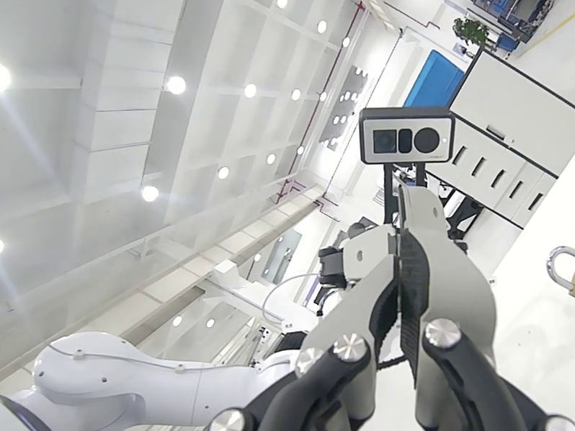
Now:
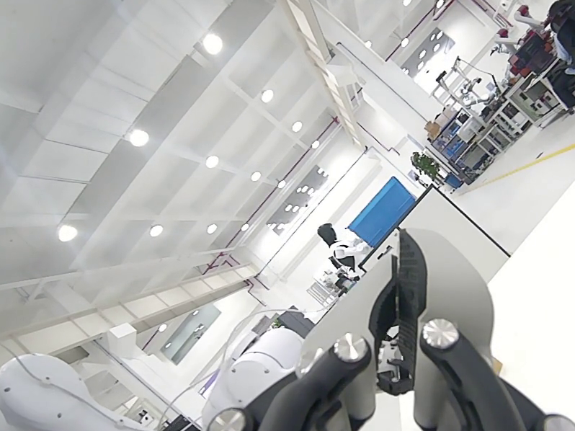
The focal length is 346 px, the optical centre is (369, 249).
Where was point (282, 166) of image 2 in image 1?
[319, 76]
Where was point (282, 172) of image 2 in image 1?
[321, 83]
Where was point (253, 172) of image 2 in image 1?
[292, 91]
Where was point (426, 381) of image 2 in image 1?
on the gripper
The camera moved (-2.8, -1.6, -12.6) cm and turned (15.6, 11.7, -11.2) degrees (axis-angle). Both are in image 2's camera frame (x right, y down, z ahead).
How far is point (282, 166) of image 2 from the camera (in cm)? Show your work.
Match in image 1: (319, 76)
Lens distortion: small
Without the rotation = (319, 76) rotated by (-15.6, -11.7, 11.2) degrees = (277, 165)
Shift in x = 277 - 282 = -5 px, too small to triangulate
Estimated depth: about 695.7 cm
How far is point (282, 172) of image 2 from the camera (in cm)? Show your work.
Match in image 1: (321, 83)
Lens distortion: small
Without the rotation = (321, 83) rotated by (-15.6, -11.7, 11.2) degrees = (277, 171)
Shift in x = 277 - 282 = -5 px, too small to triangulate
Estimated depth: about 700.7 cm
